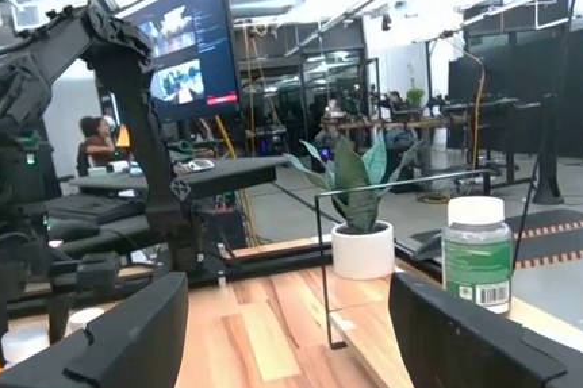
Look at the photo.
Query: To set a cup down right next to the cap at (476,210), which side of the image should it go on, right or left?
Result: Right.
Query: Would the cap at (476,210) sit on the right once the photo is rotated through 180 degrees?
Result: No.
